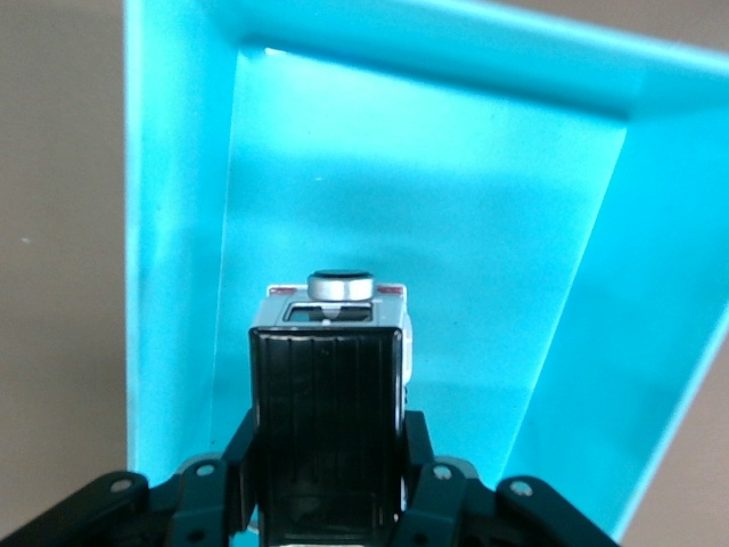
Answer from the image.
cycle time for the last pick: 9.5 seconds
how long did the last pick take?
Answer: 9.5 seconds
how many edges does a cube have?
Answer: twelve edges
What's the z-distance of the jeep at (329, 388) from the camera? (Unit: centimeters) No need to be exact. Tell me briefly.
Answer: That's 13 cm.
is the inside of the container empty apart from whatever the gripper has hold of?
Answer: yes, nothing else is lying in it.
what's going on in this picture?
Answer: a black gripper is holding what looks like a toy car with a black top and silver body over a bright blue bin on a brownish surface.
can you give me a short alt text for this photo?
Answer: toy vehicle held by a gripper above an open blue bin.
